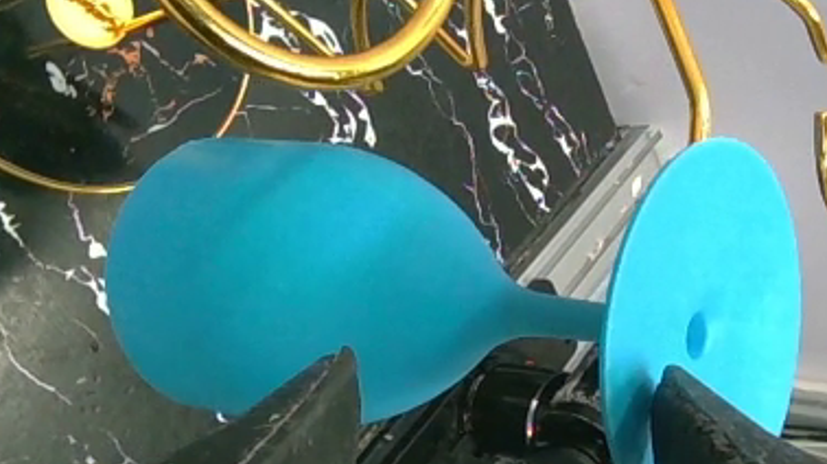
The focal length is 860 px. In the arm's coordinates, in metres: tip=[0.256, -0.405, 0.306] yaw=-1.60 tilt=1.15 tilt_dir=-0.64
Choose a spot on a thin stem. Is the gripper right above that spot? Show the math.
Thin stem: pixel (550, 314)
Going straight down, the gripper lands at: (169, 336)
Gap right in the picture ~ 0.035 m
Gap up in the picture ~ 0.009 m
Picture right, in the arm's axes = (cos(yaw), sin(yaw)) = (cos(-1.60), sin(-1.60)) = (-0.029, -1.000)
Picture up, in the arm's axes = (-sin(yaw), cos(yaw)) = (1.000, -0.029)
Move = gap right * picture right + gap up * picture up = 0.035 * (-0.029, -1.000) + 0.009 * (1.000, -0.029) = (0.008, -0.035) m
Target = tip + move = (0.256, -0.405) + (0.008, -0.035) = (0.264, -0.440) m
Distance to move = sqrt(0.008**2 + (-0.035)**2) = 0.036 m
Lined up (within 0.02 m)? 0.036 >= 0.02, so no
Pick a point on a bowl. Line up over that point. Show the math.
Bowl: pixel (276, 276)
Going straight down, the gripper lands at: (169, 336)
Gap right in the picture ~ 0.009 m
Gap up in the picture ~ 0.016 m
Picture right, in the arm's axes = (cos(yaw), sin(yaw)) = (cos(-1.60), sin(-1.60)) = (-0.029, -1.000)
Picture up, in the arm's axes = (-sin(yaw), cos(yaw)) = (1.000, -0.029)
Move = gap right * picture right + gap up * picture up = 0.009 * (-0.029, -1.000) + 0.016 * (1.000, -0.029) = (0.016, -0.009) m
Target = tip + move = (0.256, -0.405) + (0.016, -0.009) = (0.272, -0.414) m
Distance to move = sqrt(0.016**2 + (-0.009)**2) = 0.018 m
Lined up before moving (within 0.02 m)? 0.018 < 0.02, so yes
